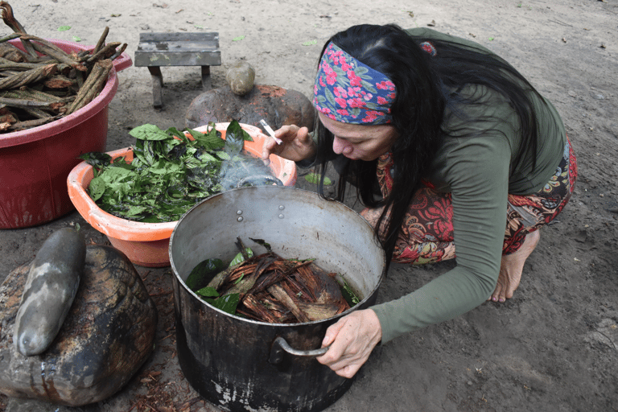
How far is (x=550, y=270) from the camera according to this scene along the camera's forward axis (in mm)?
2812

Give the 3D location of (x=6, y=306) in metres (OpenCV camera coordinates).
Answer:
(-1.25, 0.42, 1.73)

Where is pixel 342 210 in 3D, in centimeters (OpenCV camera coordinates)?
(16, 2, 195)

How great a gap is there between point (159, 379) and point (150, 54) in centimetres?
291

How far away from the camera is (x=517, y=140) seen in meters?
1.55

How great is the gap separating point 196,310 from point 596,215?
3210 mm

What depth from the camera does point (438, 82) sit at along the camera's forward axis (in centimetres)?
148

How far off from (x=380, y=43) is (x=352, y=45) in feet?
0.31

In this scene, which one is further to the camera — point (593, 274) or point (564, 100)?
point (564, 100)

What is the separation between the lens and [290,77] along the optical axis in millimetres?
4586

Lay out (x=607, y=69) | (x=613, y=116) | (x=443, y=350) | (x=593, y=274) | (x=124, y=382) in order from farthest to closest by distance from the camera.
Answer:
(x=607, y=69), (x=613, y=116), (x=593, y=274), (x=443, y=350), (x=124, y=382)

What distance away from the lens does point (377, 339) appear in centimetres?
140

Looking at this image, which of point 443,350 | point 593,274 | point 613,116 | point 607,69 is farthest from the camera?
point 607,69

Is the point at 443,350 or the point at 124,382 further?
the point at 443,350

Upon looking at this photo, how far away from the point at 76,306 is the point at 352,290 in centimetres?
127

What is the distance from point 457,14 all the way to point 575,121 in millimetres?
3273

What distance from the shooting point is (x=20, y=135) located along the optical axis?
2.13 meters

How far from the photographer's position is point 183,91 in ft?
13.8

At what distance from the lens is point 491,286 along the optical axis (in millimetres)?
1498

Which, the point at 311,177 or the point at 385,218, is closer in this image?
the point at 385,218

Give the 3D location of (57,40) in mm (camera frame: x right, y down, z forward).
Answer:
(-1832, -1205, 3049)

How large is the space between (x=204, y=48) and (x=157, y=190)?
6.69 feet

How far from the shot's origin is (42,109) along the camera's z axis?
2488 mm
